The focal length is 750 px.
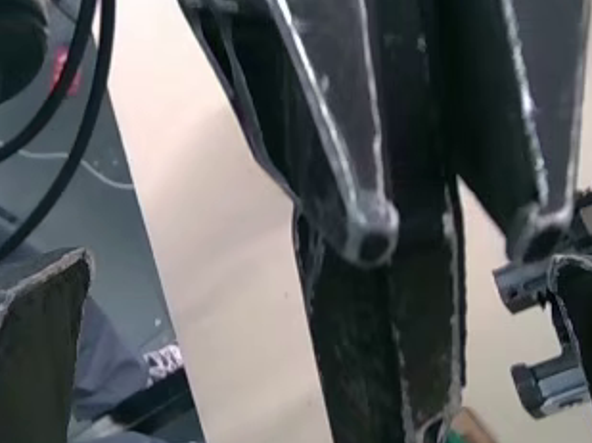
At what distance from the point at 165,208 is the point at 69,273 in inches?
11.05

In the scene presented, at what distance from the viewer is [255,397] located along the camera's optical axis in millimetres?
297

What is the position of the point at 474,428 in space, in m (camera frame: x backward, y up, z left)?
(-0.238, -0.064, -0.056)

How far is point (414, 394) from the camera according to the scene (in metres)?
0.093

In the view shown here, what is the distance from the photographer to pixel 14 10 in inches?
10.06

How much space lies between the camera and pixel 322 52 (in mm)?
63

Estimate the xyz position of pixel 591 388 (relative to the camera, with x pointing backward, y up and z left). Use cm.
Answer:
(-9.7, -2.1, -3.7)

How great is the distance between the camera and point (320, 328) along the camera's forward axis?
3.64 inches

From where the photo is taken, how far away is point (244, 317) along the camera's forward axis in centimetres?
31.7

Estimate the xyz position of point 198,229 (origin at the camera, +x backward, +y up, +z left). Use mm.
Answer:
(-353, -3, 45)

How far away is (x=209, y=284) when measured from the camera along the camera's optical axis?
33.5 cm

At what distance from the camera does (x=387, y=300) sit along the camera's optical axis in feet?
0.274

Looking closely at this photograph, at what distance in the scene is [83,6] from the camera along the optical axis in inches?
10.31

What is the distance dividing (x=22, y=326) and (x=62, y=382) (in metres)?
0.015
